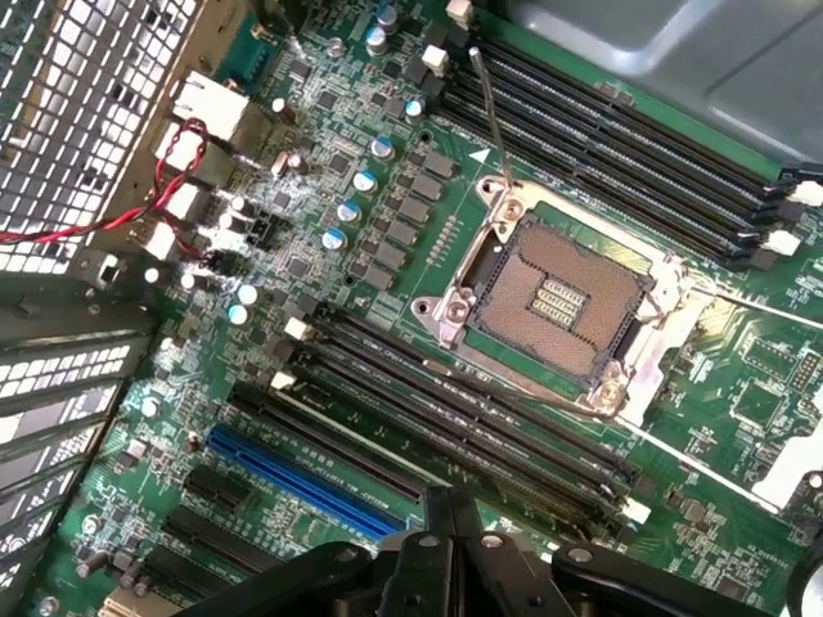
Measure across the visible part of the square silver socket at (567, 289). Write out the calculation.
True size ≈ 7.8 cm
Edges: (514, 387), (606, 220)
Apparent size = √((606 - 514)² + (387 - 220)²) = 191 px
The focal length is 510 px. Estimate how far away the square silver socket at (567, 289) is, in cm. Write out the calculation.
Distance from the camera = focal length × true size / apparent size = 510 × 7.8 / 191 = 20.8 cm
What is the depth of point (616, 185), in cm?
20.6
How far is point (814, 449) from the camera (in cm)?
15.7
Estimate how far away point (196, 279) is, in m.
0.21
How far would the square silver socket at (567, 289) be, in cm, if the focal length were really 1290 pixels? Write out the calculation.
Distance from the camera = focal length × true size / apparent size = 1290 × 7.8 / 191 = 52.7 cm
